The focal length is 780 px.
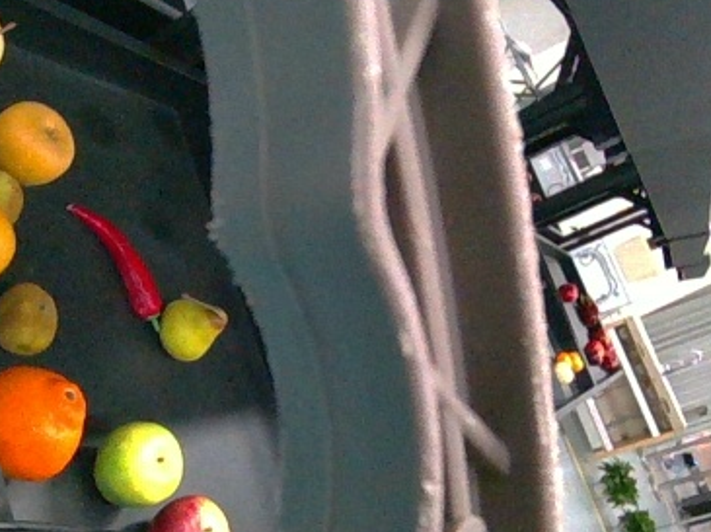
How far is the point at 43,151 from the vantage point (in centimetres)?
73.4

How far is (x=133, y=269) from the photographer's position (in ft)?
2.756

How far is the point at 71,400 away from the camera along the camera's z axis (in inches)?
23.67

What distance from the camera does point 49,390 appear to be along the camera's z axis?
0.594 metres

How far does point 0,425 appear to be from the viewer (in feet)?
1.884

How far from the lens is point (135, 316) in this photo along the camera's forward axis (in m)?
0.844
